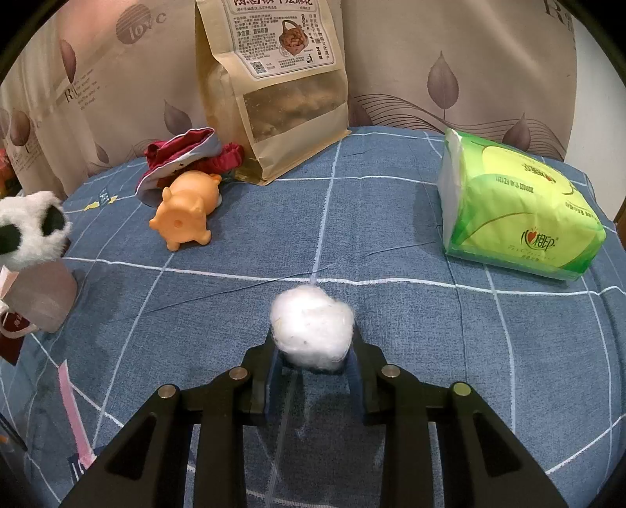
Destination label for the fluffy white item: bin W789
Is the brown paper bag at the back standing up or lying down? Standing upright
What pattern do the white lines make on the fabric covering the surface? A grid of large checks
Range to the orange rubber pig located at (x=186, y=213)? about 16.0 centimetres
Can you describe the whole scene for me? A black two-fingered gripper holds a fluffy white ball above a blue cloth with white lines. Behind it are an orange toy, a red cloth item, a brown paper bag with a label and a green plastic-wrapped pack. A black and white fluffy item sits at the left edge, and beige fabric printed with leaves is at the back.
Calculate the distance from the white cotton ball located at (x=313, y=328) to the tall brown paper bag located at (x=274, y=86). about 21.2 centimetres
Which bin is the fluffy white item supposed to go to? Bin W789
